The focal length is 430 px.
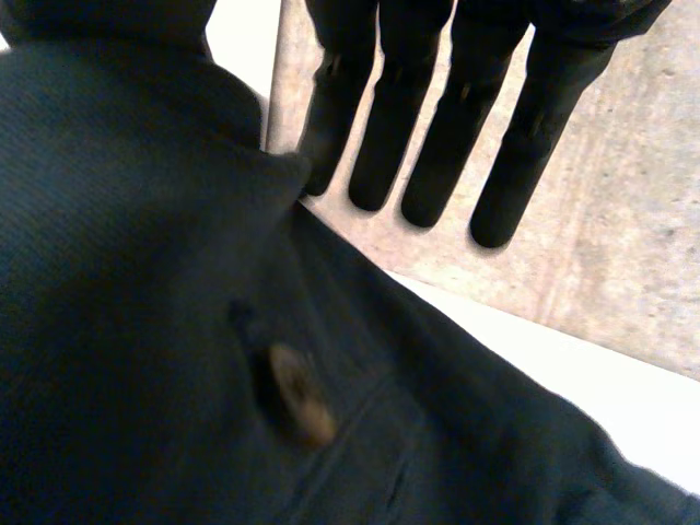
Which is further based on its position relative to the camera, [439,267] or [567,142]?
[439,267]

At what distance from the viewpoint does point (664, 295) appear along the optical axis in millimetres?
483

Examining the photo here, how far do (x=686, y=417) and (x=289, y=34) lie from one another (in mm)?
811

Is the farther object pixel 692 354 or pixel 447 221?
pixel 447 221

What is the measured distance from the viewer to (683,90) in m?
0.46

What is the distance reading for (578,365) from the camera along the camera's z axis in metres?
0.49

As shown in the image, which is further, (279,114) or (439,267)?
(279,114)

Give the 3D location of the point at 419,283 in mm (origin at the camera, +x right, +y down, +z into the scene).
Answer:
(114, 39, 670)

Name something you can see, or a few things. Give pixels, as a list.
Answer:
- brown button (302, 399)

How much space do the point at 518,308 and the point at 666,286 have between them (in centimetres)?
16.8

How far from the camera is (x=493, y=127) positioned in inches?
22.88

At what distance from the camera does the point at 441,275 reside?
2.138ft

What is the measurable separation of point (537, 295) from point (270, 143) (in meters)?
0.57

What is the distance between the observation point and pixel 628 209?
19.53 inches

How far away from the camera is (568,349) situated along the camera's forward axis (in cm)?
52.3

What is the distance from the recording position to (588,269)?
52.8cm

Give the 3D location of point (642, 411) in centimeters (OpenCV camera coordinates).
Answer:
(29.7, 15.3, 42.8)

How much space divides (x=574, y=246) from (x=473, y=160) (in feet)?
0.58
